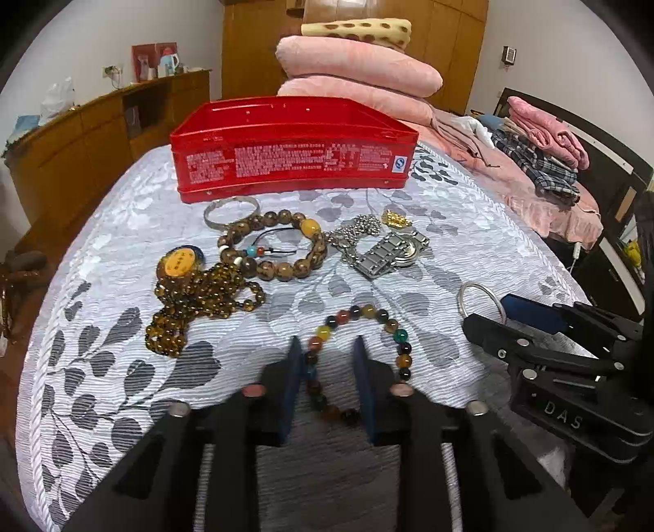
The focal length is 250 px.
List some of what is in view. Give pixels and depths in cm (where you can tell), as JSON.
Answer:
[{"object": "open red tin", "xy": [285, 163], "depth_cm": 20.5}, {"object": "silver watch", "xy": [388, 254], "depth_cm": 16.5}, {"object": "grey leaf-patterned bedspread", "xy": [102, 368]}, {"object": "amber bead necklace", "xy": [196, 295]}, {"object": "gold pendant", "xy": [395, 219], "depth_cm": 20.9}, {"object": "wooden sideboard", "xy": [82, 138]}]

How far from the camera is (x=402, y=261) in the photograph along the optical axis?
0.563ft

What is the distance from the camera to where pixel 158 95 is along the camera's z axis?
4.221 feet

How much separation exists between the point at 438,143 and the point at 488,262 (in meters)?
0.739

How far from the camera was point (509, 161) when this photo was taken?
0.784m

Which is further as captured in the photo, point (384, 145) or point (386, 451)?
point (384, 145)

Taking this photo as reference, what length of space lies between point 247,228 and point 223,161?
0.071 m

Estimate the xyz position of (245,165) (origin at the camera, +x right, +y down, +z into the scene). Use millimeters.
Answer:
(-72, -98, 194)

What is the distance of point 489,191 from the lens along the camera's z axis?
12.41 inches

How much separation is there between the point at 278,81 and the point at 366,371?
3939mm

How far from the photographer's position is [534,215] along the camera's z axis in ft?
2.564

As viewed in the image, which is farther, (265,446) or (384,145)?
(384,145)

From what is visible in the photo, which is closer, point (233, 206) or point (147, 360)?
point (147, 360)

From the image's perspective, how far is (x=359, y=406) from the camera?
10.6cm

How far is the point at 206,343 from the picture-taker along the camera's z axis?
11.8 centimetres

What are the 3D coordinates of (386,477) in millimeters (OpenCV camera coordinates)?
(26, 87, 82)

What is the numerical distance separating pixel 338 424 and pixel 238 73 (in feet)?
13.686

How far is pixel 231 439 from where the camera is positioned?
5.1cm
